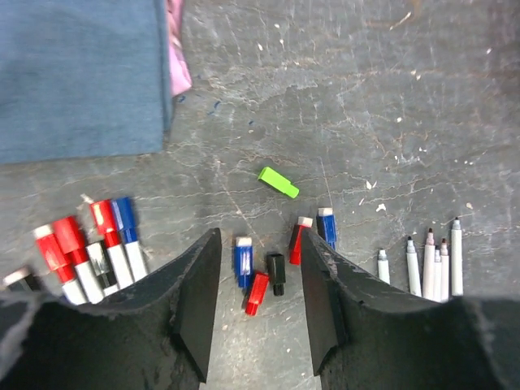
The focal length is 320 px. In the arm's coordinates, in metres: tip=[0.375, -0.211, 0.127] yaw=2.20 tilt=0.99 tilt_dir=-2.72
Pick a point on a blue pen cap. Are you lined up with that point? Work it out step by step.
Blue pen cap: pixel (122, 206)
Going straight down, the gripper lands at: (220, 229)
Gap right in the image ≈ -0.073 m
Gap up in the image ≈ 0.017 m
Image right, in the arm's axes = (cos(yaw), sin(yaw)) = (cos(2.20), sin(2.20)) = (-0.589, 0.808)
Image up, in the arm's axes = (-sin(yaw), cos(yaw)) = (-0.808, -0.589)
Move = gap right × image right + gap up × image up = -0.073 × (-0.589, 0.808) + 0.017 × (-0.808, -0.589) = (0.029, -0.069) m
Goal = tip + move = (0.375, -0.211) + (0.029, -0.069) = (0.404, -0.280) m
Distance to move = √(0.029² + (-0.069)²) = 0.075 m
Lined up (within 0.02 m)? 0.075 ≥ 0.02, so no
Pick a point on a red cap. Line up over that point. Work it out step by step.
Red cap: pixel (261, 282)
Going straight down, the gripper lands at: (220, 229)
Gap right in the image ≈ 0.031 m
Gap up in the image ≈ -0.042 m
Image right, in the arm's axes = (cos(yaw), sin(yaw)) = (cos(2.20), sin(2.20)) = (-0.589, 0.808)
Image up, in the arm's axes = (-sin(yaw), cos(yaw)) = (-0.808, -0.589)
Move = gap right × image right + gap up × image up = 0.031 × (-0.589, 0.808) + (-0.042) × (-0.808, -0.589) = (0.016, 0.050) m
Goal = tip + move = (0.375, -0.211) + (0.016, 0.050) = (0.391, -0.161) m
Distance to move = √(0.016² + 0.050²) = 0.052 m
Lined up before moving (within 0.02 m)? 0.052 ≥ 0.02, so no
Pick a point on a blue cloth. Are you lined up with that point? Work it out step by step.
Blue cloth: pixel (85, 93)
Going straight down, the gripper lands at: (220, 229)
Gap right in the image ≈ -0.093 m
Gap up in the image ≈ 0.088 m
Image right, in the arm's axes = (cos(yaw), sin(yaw)) = (cos(2.20), sin(2.20)) = (-0.589, 0.808)
Image up, in the arm's axes = (-sin(yaw), cos(yaw)) = (-0.808, -0.589)
Move = gap right × image right + gap up × image up = -0.093 × (-0.589, 0.808) + 0.088 × (-0.808, -0.589) = (-0.016, -0.127) m
Goal = tip + move = (0.375, -0.211) + (-0.016, -0.127) = (0.359, -0.338) m
Distance to move = √((-0.016)² + (-0.127)²) = 0.128 m
Lined up (within 0.02 m)? 0.128 ≥ 0.02, so no
